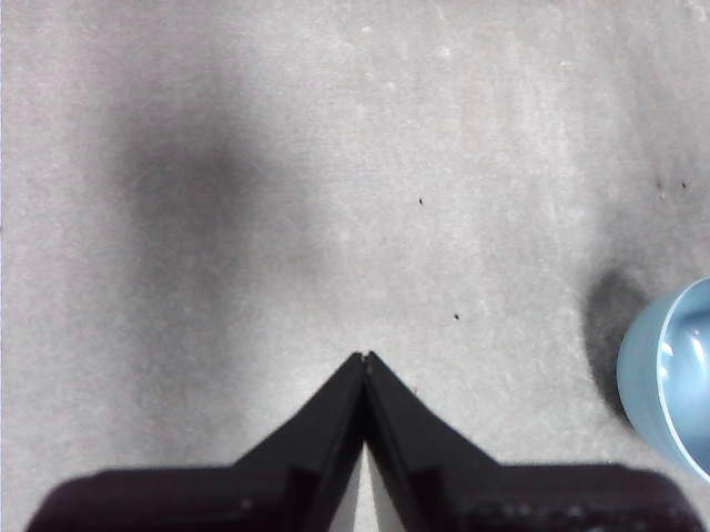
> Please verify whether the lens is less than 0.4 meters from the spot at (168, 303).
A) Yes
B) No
A) Yes
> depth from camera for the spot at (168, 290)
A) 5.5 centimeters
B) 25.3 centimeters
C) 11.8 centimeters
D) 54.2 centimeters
B) 25.3 centimeters
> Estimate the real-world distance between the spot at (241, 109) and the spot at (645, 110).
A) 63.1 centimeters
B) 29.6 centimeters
B) 29.6 centimeters
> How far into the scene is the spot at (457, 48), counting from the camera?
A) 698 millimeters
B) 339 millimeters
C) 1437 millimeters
B) 339 millimeters
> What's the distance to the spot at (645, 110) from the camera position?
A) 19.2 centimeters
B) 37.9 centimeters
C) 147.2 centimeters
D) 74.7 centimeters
B) 37.9 centimeters
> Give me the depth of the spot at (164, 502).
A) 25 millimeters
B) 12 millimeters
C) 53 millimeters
C) 53 millimeters
